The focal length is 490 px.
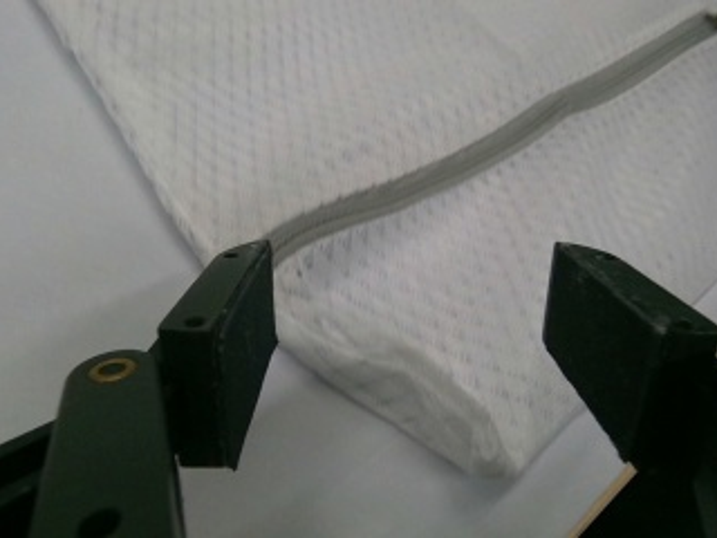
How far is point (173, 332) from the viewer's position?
0.230 ft

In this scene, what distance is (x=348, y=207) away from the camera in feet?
0.558

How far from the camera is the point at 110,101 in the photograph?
6.64 inches

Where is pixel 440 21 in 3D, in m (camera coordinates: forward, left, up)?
(0.228, -0.039, 0.117)

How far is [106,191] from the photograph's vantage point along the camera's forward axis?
0.495ft

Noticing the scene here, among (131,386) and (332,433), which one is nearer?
(131,386)

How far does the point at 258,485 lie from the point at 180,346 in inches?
3.06

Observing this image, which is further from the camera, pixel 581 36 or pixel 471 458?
pixel 581 36

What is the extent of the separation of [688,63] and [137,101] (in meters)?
0.276

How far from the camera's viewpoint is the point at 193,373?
0.071 m

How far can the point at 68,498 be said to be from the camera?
4.8 cm

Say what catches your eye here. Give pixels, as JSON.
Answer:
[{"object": "grey zipper", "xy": [476, 149]}]

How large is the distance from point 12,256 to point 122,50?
9.0cm

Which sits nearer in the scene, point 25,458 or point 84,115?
point 25,458

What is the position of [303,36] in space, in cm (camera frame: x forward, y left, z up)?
(20.3, 2.3, 9.7)

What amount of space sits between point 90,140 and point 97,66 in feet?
0.112

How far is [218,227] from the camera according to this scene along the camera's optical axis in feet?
0.502

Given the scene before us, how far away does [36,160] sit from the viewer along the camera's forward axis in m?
0.152
